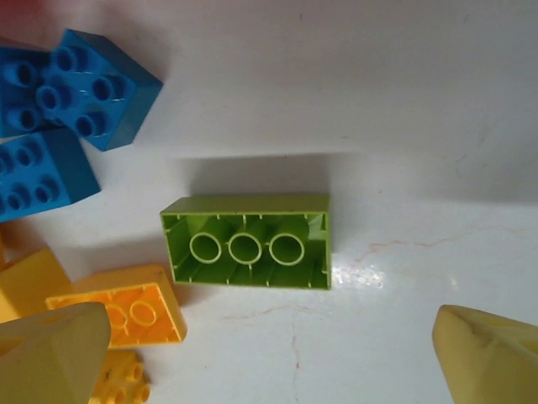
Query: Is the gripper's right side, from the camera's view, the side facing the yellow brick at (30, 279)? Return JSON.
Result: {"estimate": "no"}
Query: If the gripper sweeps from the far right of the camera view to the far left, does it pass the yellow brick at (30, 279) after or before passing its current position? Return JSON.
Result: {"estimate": "after"}
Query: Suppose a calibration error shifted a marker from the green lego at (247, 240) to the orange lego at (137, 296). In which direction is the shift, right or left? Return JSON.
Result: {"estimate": "left"}
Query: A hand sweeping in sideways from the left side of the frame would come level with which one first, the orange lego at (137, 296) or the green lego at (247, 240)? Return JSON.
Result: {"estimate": "the orange lego"}
